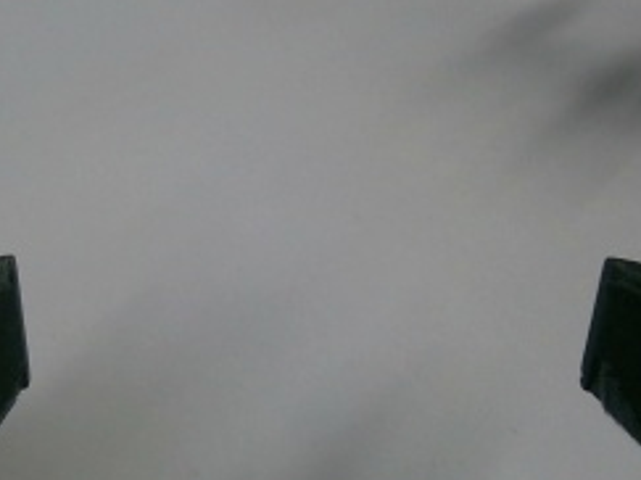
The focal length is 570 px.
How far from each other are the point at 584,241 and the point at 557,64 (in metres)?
0.150

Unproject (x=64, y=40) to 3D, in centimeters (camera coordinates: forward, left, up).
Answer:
(31.0, 14.5, 11.3)

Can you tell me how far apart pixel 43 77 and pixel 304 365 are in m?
0.209

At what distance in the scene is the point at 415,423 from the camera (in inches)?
7.64

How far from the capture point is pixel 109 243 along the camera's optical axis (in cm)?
22.4

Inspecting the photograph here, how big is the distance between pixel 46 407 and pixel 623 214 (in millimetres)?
259

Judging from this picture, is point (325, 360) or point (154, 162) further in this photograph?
point (154, 162)

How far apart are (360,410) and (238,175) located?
12.1cm

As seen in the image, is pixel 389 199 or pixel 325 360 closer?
pixel 325 360

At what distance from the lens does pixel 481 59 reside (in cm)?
35.9

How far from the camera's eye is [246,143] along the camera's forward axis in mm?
277

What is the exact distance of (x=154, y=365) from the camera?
0.193m

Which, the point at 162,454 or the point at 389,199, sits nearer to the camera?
the point at 162,454

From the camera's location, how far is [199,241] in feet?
0.761

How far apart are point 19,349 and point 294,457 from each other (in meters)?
0.117

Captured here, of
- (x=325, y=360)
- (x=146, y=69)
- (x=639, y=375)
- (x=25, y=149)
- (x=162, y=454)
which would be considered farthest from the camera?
(x=146, y=69)

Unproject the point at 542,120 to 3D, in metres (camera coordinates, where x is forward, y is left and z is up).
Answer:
(0.324, -0.118, 0.065)

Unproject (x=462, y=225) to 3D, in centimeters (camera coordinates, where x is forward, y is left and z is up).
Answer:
(26.0, -6.2, 0.6)

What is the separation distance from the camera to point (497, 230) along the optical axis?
0.261 m

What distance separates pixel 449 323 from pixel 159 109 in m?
0.174

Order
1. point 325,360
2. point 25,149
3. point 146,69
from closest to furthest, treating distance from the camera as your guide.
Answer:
1. point 325,360
2. point 25,149
3. point 146,69

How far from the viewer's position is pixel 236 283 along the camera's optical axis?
221 millimetres

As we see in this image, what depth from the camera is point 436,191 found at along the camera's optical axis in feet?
0.896
